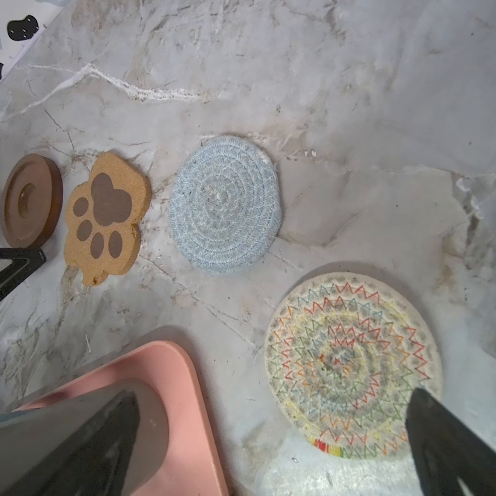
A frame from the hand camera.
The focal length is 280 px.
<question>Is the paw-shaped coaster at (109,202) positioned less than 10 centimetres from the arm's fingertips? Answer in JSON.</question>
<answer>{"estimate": false}</answer>
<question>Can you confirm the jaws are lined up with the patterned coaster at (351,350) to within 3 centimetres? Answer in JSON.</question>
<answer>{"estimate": false}</answer>
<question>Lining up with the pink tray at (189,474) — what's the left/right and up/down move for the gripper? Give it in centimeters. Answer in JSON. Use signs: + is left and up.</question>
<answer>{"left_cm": 6.5, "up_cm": -15.5}</answer>
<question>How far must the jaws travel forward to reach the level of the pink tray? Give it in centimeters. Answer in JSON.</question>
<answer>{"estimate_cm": 5.6}</answer>
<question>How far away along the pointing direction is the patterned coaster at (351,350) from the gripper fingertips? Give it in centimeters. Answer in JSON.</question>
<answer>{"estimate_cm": 6.6}</answer>
